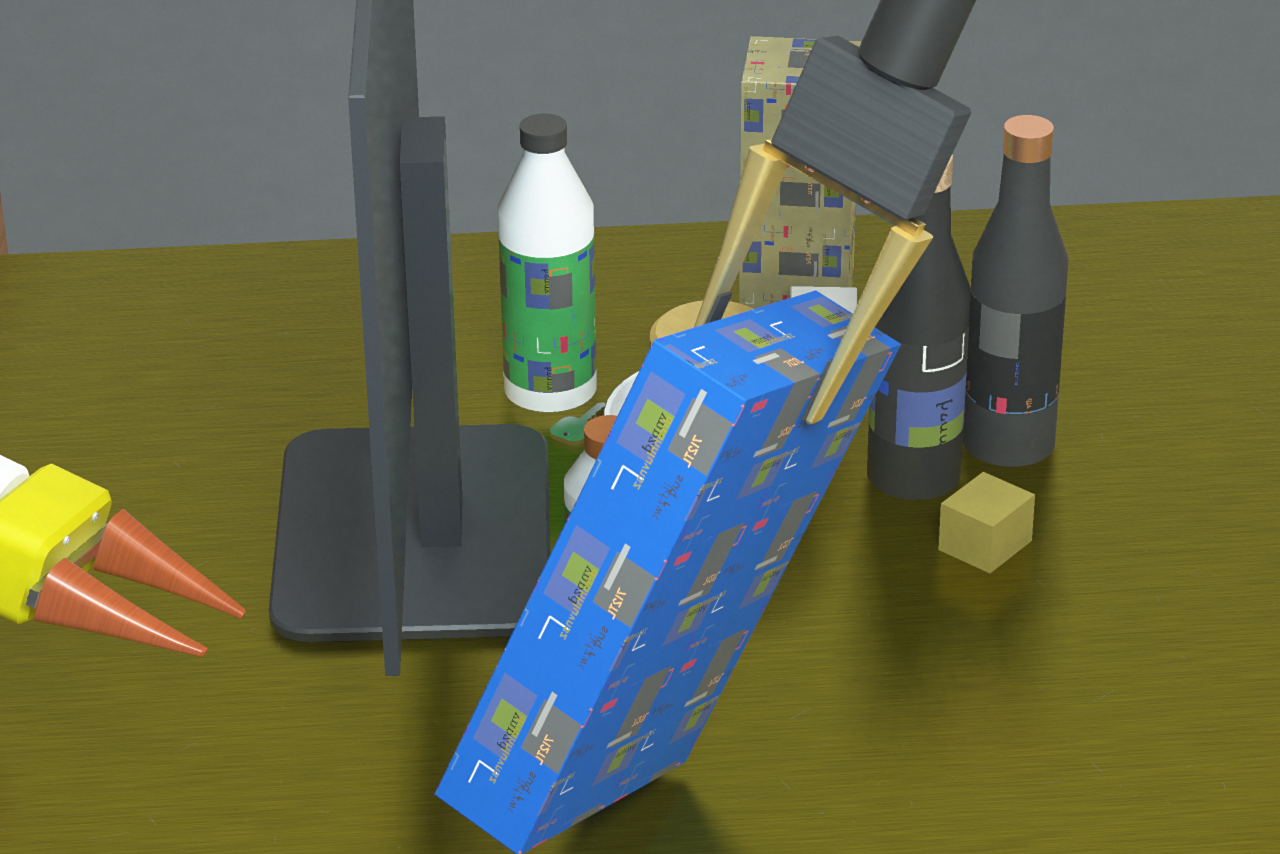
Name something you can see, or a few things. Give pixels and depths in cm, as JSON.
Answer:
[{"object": "monitor", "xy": [408, 351], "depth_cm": 196.8}, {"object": "bottle", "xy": [924, 369], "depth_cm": 203.7}]

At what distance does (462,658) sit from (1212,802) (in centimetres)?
44.6

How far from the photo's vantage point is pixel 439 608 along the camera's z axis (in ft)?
6.506

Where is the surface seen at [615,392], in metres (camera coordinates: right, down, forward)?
(-0.015, -0.022, 2.087)

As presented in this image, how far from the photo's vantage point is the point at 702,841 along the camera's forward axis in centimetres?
181.9

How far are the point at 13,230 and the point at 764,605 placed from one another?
219.6cm

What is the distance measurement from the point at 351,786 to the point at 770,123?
1.858ft

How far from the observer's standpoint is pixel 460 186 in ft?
12.860

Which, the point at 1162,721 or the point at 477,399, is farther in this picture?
the point at 477,399

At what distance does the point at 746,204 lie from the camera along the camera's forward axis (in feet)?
5.481

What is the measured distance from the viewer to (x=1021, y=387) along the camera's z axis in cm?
208.8

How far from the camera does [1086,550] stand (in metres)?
2.044

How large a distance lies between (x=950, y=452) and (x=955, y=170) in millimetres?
1897

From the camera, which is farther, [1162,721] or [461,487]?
[461,487]

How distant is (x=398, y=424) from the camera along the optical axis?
1822 millimetres

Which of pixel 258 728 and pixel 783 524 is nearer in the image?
pixel 783 524

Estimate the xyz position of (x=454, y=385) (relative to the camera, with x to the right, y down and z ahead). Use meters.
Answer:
(-0.111, -0.025, 1.980)

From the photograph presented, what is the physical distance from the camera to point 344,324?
89.49 inches
